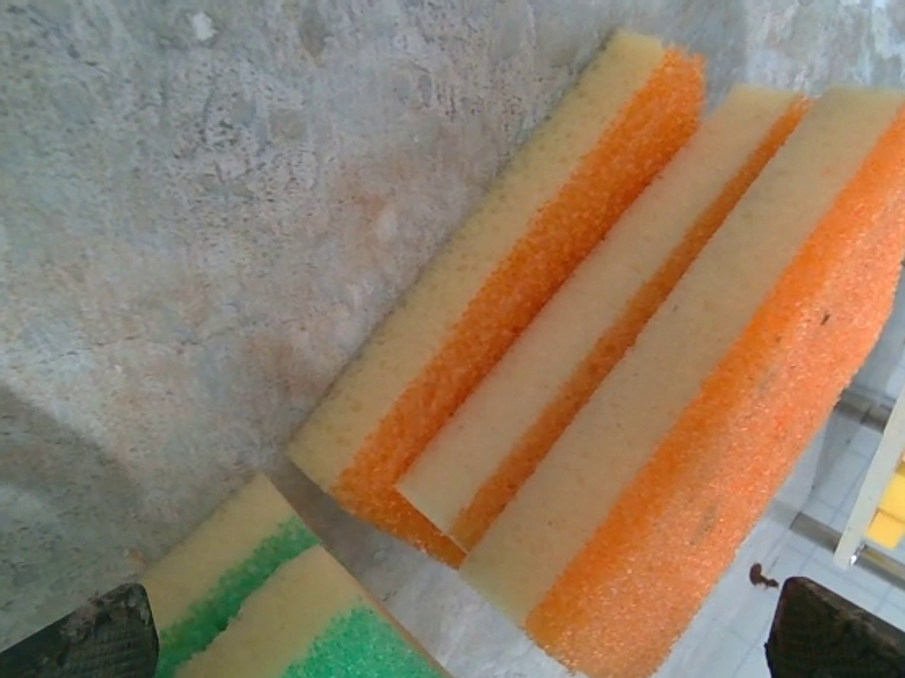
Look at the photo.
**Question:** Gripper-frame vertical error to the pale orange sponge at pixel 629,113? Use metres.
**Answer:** It's 0.064 metres up in the gripper's frame.

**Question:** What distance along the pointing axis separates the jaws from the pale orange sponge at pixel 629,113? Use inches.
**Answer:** 2.8 inches forward.

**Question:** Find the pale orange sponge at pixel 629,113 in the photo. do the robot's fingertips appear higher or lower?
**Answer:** In the photo, the robot's fingertips appear lower than the pale orange sponge at pixel 629,113.

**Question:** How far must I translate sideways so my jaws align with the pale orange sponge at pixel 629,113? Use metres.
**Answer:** Close to 0.034 metres to the right.

